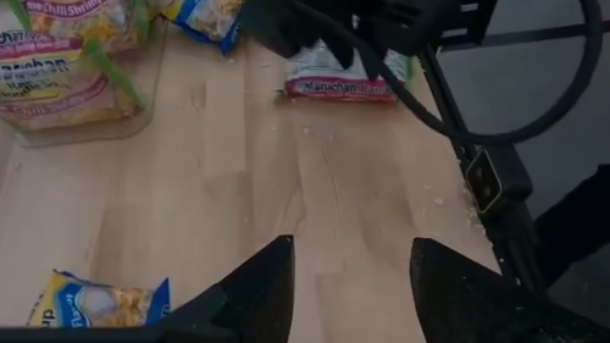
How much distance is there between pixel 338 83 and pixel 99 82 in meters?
0.23

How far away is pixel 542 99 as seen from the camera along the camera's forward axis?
1.52 meters

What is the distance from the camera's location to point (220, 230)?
0.35 m

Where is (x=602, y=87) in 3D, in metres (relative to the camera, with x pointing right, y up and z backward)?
(1.191, 0.338, -1.531)

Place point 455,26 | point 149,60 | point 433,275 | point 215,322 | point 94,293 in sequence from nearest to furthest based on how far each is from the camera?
point 215,322, point 433,275, point 94,293, point 149,60, point 455,26

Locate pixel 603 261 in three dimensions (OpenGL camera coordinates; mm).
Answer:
(858, -259, -1078)

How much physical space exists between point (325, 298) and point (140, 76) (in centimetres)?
34.0

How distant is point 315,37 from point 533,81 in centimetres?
162.8

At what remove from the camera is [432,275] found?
87mm

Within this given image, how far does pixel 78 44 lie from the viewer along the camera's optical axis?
0.34 m

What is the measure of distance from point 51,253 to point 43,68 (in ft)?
0.52

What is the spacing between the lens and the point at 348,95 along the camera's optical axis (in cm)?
41.5

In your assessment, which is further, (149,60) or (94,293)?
(149,60)

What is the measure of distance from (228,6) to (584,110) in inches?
60.73

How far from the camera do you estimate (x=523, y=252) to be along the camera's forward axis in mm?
304

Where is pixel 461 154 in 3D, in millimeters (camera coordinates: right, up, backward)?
(151, 16, -374)

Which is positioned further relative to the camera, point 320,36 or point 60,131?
point 60,131

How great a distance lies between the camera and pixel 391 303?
302 millimetres

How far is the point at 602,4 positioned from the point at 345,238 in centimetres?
218.6

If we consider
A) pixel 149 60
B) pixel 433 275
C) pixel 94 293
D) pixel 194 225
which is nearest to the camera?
pixel 433 275

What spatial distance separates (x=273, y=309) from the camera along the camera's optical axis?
3.02 inches

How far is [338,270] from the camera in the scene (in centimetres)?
32.1

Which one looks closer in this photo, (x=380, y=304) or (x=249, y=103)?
(x=380, y=304)
